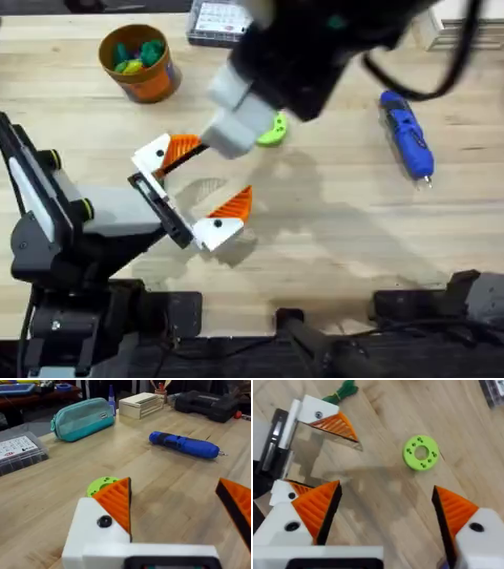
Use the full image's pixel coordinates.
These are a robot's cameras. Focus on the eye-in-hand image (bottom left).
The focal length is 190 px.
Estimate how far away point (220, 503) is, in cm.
40.9
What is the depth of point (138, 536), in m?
0.339
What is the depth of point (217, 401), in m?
0.775
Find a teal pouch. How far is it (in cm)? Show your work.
Location: (80, 416)
Opposite edges: (76, 403), (89, 434)
Size in pixels = √((89 - 76)² + (434 - 403)²) = 34 px
Real size ≈ 10.4 cm
Distance = focal length · real size / size in pixels = 190 · 10.4 / 34 = 58.1 cm
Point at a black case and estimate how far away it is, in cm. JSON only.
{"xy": [208, 404], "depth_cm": 77.7}
